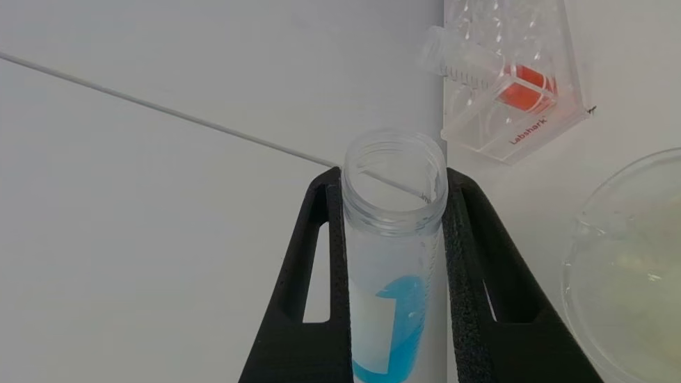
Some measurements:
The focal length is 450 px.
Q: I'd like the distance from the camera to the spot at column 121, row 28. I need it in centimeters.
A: 43.0 centimeters
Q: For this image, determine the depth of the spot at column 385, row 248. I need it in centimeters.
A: 12.3 centimeters
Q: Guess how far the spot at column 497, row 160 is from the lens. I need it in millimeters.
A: 413 millimeters
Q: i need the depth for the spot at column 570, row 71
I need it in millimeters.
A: 345 millimeters
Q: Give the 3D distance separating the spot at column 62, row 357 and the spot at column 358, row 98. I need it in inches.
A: 14.3 inches
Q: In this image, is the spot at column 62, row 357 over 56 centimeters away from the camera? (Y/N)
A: N
